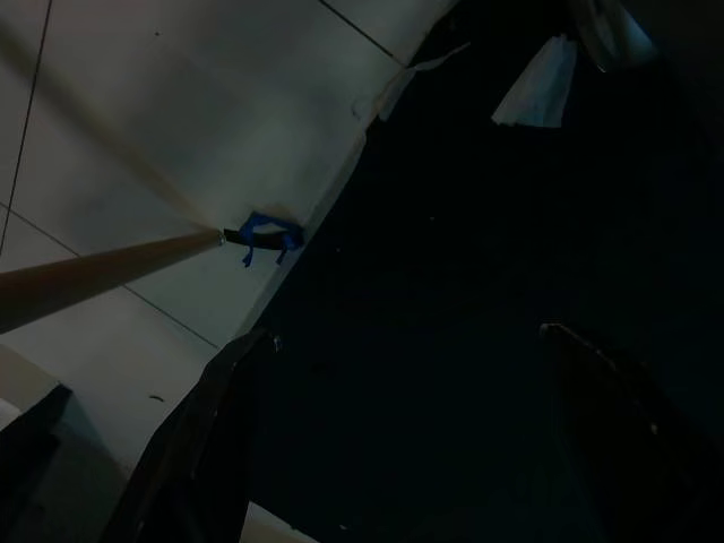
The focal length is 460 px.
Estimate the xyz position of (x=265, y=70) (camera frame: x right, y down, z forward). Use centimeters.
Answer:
(-8.2, -16.2, 37.4)

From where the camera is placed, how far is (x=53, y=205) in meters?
0.492

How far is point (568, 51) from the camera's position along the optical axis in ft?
1.037

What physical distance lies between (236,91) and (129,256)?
0.166 meters

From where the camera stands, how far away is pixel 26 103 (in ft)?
1.436

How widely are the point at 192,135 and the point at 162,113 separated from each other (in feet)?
0.107

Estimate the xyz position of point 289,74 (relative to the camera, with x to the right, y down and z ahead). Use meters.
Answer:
(-0.062, -0.158, 0.370)

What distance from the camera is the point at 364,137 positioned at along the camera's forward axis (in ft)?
1.247

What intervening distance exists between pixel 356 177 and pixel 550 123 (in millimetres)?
158

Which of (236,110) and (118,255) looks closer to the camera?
(118,255)

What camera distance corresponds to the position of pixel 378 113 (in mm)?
368

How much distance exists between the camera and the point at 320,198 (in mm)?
418

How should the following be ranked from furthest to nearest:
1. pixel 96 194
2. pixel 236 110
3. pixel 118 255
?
pixel 96 194, pixel 236 110, pixel 118 255

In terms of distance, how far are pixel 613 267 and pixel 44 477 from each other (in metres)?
0.932

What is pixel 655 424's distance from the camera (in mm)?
70

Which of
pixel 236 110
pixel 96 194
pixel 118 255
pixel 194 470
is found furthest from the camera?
pixel 96 194

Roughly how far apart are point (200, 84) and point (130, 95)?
7.3 centimetres

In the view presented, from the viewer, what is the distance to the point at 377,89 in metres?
0.359

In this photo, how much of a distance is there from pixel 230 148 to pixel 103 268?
6.70 inches

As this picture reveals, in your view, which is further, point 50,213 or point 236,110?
point 50,213

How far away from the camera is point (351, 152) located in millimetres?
390

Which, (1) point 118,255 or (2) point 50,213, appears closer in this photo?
(1) point 118,255

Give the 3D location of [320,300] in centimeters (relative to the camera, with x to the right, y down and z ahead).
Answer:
(-4.6, 3.0, 47.0)
